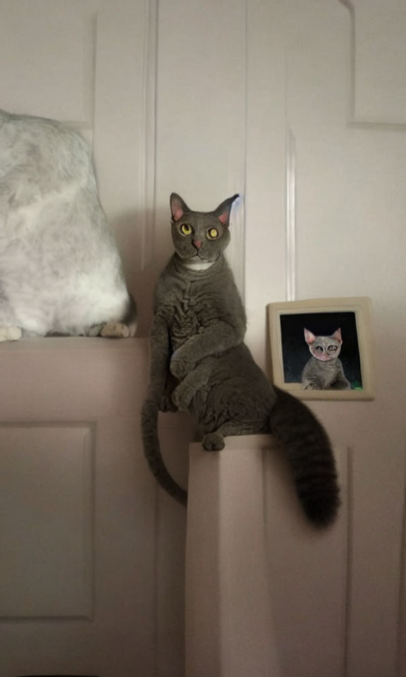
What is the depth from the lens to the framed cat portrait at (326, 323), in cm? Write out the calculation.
Edges: (268, 348), (372, 348)
Real span parallel to the image plane ≈ 25.0 cm
Span in the image = 372 - 268 = 104 px
Focal length ≈ 500 px
Depth = focal length · real span / span in the image = 500 · 25.0 / 104 = 120.2 cm
